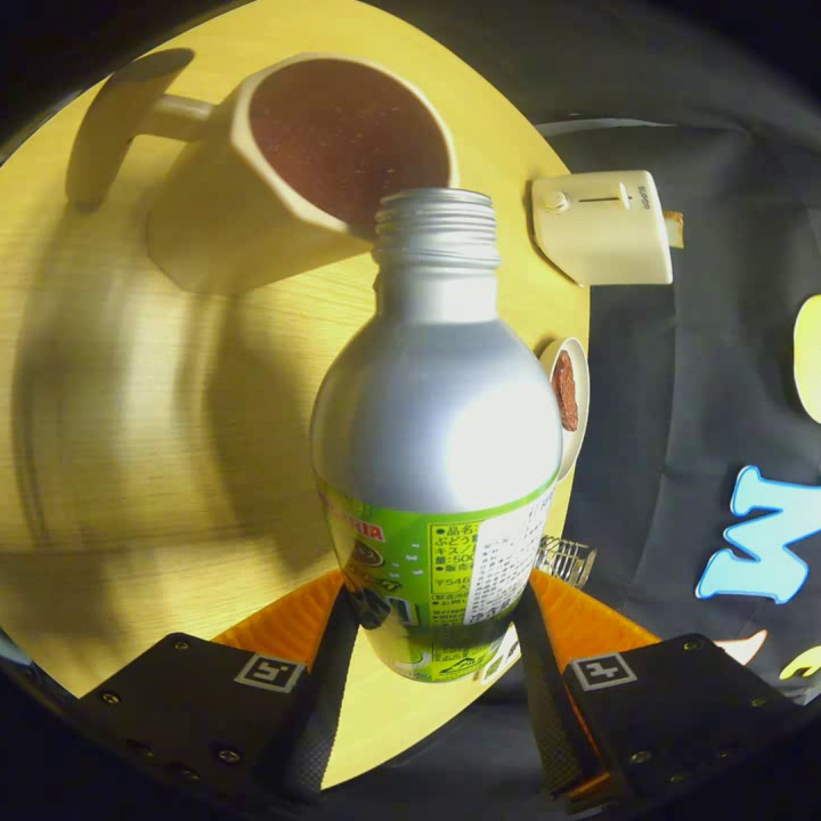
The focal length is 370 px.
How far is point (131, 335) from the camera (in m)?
0.126
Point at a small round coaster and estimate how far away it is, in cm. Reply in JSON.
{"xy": [567, 393], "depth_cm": 48.1}
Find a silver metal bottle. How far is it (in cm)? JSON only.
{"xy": [437, 422], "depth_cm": 7.0}
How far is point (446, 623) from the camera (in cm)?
9.8
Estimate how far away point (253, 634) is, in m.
0.084
